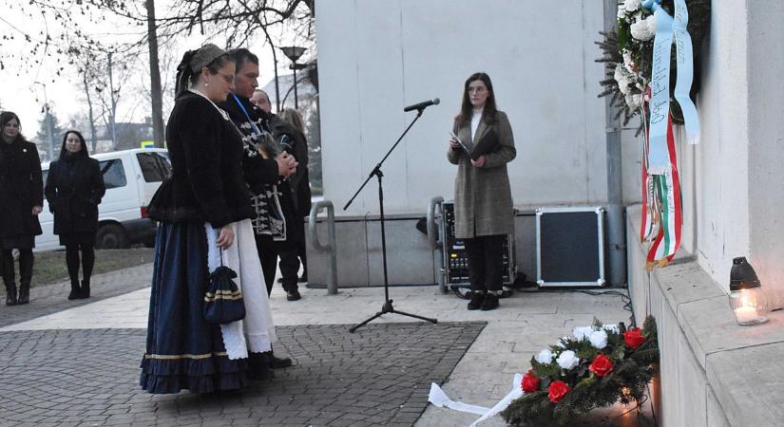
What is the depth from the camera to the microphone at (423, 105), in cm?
671.5
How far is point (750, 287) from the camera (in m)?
2.09
